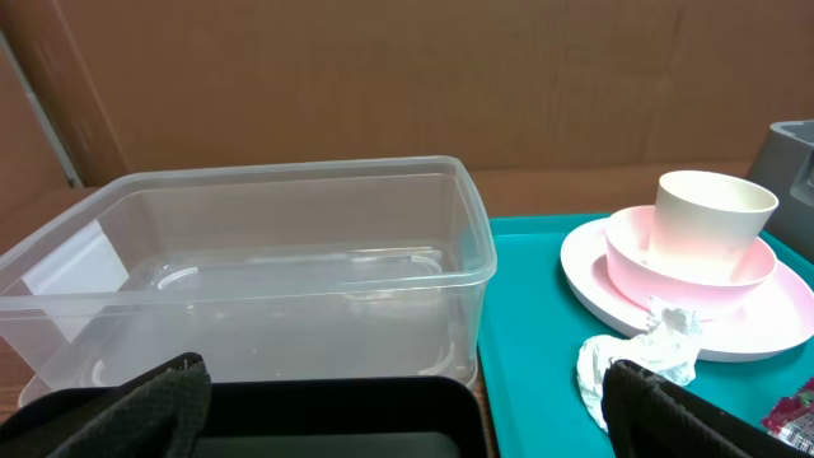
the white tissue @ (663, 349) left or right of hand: right
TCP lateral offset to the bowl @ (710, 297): 218 millimetres to the right
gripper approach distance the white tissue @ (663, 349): 134 millimetres
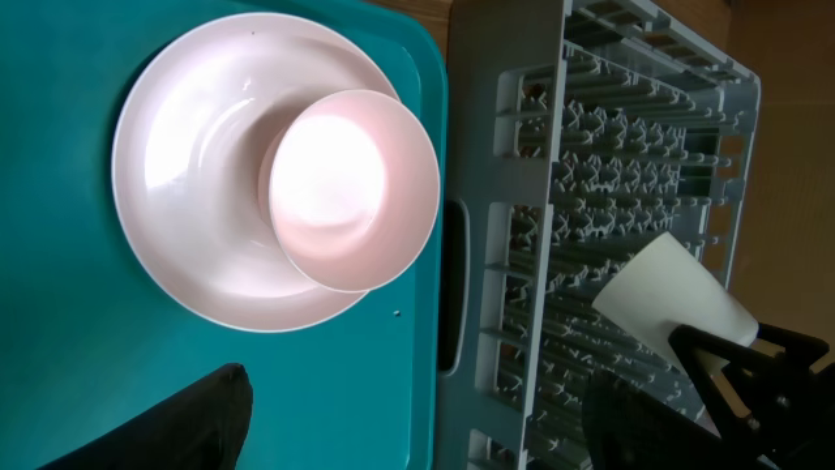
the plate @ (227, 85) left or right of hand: left
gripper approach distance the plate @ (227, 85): 180 millimetres
